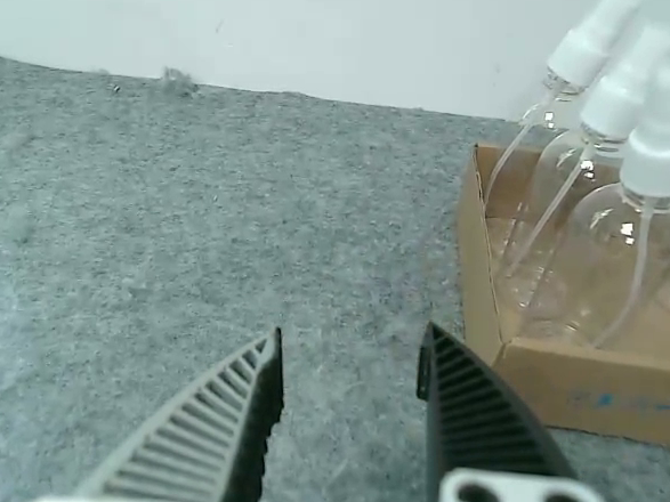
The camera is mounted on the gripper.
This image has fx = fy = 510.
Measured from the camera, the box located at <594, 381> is 209 millimetres away.
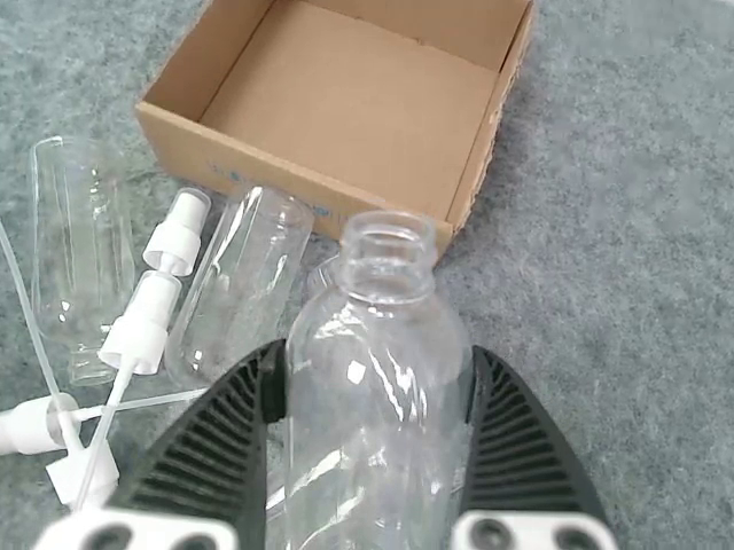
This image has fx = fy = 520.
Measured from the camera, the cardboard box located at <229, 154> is 248 millimetres away.
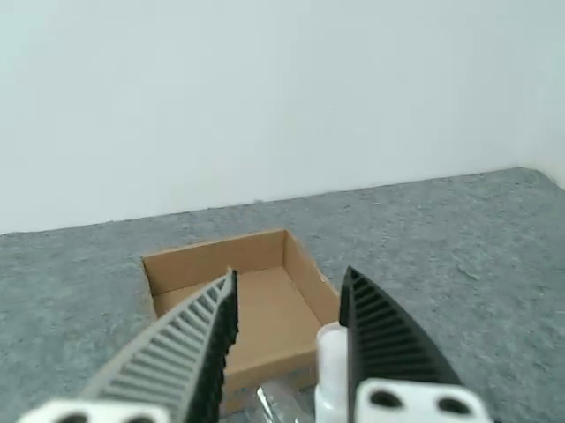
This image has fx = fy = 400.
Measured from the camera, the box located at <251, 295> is 414 millimetres away.
